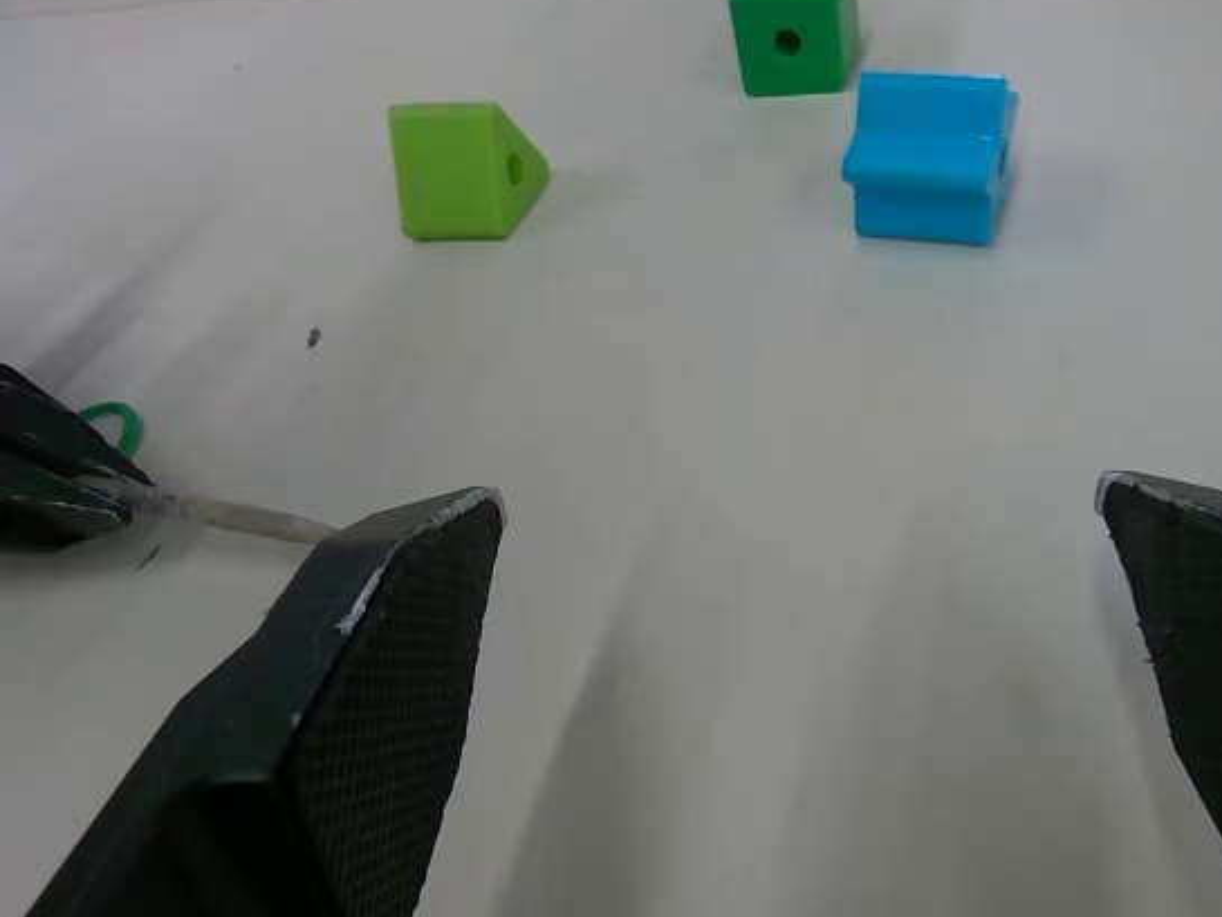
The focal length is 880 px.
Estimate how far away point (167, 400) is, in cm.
20.3
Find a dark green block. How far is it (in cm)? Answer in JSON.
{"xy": [797, 19], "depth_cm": 22.8}
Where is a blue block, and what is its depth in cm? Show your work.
Pixel: (929, 155)
Opposite edges: (921, 240), (934, 72)
Size in the image = √((934 - 921)² + (240 - 72)²) = 169 px
True size ≈ 3.2 cm
Depth = focal length · true size / size in the image = 880 · 3.2 / 169 = 16.7 cm
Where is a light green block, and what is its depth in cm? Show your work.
Pixel: (460, 169)
Opposite edges: (394, 173), (547, 169)
Size in the image = √((547 - 394)² + (173 - 169)²) = 153 px
True size ≈ 3.9 cm
Depth = focal length · true size / size in the image = 880 · 3.9 / 153 = 22.4 cm
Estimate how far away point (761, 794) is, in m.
0.111
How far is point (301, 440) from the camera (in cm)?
18.2
